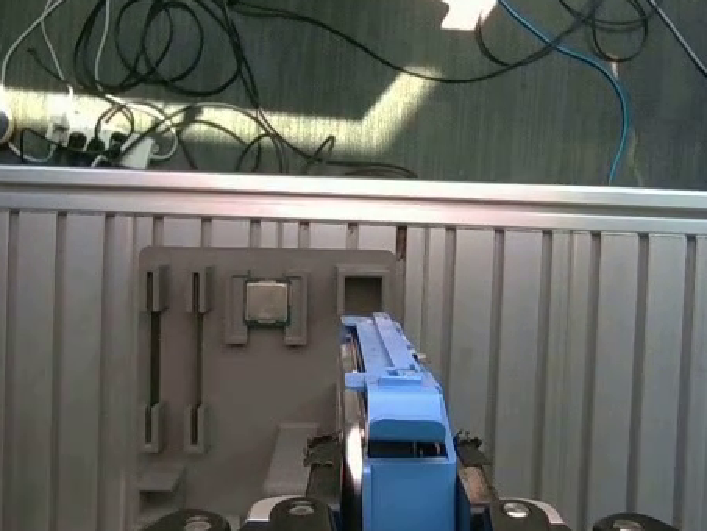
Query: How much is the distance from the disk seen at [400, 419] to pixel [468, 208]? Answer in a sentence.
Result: The real-world distance between the disk seen at [400, 419] and pixel [468, 208] is approximately 15.0 in.
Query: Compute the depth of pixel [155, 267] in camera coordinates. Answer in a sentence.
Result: Pixel [155, 267] appears at a camera distance of 18.6 in.
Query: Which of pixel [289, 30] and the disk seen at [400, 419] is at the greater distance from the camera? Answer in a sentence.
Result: Of the two, pixel [289, 30] and the disk seen at [400, 419], the farther is pixel [289, 30].
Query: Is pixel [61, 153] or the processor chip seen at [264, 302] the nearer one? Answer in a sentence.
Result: Of pixel [61, 153] and the processor chip seen at [264, 302], the lower depth value goes to the processor chip seen at [264, 302].
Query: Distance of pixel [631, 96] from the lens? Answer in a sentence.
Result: Pixel [631, 96] appears at a camera distance of 52.3 in.
